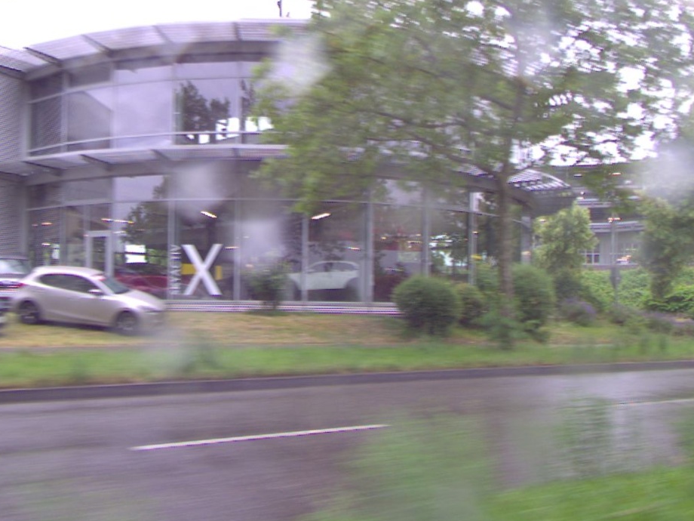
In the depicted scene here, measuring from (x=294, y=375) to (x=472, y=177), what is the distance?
62.0 feet

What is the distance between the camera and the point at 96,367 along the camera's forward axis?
987 cm

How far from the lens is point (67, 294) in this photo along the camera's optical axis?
17885mm

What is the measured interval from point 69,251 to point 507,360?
67.6 ft

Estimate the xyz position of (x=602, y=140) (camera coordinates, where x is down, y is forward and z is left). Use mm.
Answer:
(-2707, 18891, -5968)

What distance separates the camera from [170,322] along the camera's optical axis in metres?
19.6

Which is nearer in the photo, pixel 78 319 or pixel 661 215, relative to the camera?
pixel 78 319

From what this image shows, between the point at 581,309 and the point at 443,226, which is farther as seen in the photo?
the point at 443,226

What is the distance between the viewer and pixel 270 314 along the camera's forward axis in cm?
2158

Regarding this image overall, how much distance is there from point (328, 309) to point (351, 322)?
69.5 inches

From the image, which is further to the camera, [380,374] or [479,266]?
[479,266]

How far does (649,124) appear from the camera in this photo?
17872 millimetres

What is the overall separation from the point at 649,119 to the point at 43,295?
15078mm

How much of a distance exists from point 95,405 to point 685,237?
30.5m

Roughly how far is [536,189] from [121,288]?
2002cm

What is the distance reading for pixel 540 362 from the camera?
1469cm

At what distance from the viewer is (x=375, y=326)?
21793 millimetres

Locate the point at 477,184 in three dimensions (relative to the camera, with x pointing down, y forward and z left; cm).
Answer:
(-274, 2932, -483)

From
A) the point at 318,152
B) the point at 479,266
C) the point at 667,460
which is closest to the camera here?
the point at 667,460

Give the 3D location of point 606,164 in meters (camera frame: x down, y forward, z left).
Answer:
(-2.15, 18.72, -6.01)

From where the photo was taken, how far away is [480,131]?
738 inches

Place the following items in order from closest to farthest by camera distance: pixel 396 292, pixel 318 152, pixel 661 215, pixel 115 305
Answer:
1. pixel 318 152
2. pixel 115 305
3. pixel 396 292
4. pixel 661 215

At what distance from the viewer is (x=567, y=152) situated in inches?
762
